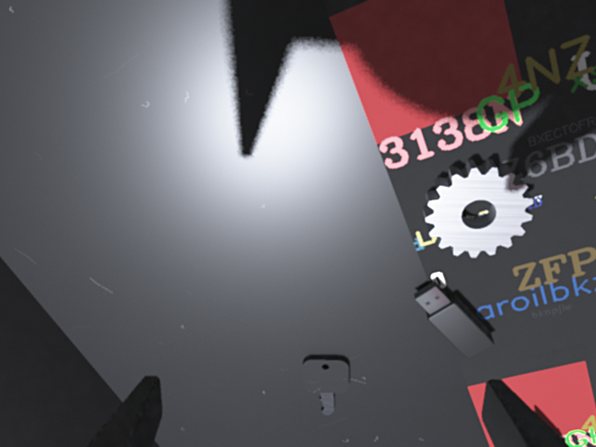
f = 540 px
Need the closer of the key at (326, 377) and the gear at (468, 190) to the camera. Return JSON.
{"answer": "gear"}
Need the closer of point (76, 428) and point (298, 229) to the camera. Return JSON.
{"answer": "point (298, 229)"}
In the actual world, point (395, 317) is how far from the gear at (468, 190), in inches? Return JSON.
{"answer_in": 3.2}
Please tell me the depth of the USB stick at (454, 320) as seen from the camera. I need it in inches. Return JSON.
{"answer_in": 10.2}
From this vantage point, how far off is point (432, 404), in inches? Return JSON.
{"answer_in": 11.9}
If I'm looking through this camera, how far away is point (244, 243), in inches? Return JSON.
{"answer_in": 10.1}
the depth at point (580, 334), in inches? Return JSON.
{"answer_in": 10.5}
